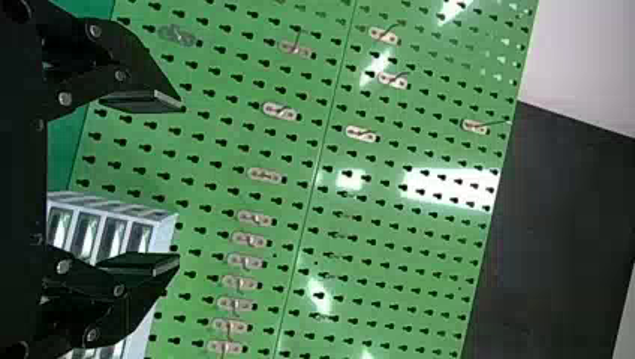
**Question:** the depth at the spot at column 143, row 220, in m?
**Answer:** 0.546 metres or so.

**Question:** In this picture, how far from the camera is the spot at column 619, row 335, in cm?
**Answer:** I'd estimate 107.9 centimetres.

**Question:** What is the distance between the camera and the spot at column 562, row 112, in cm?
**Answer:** Its depth is about 102.8 centimetres.

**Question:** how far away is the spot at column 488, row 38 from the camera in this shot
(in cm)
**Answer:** 84.9 centimetres, roughly.

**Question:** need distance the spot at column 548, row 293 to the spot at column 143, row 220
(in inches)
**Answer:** The distance is about 44.8 inches.

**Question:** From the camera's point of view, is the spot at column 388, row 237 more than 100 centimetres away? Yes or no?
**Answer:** No

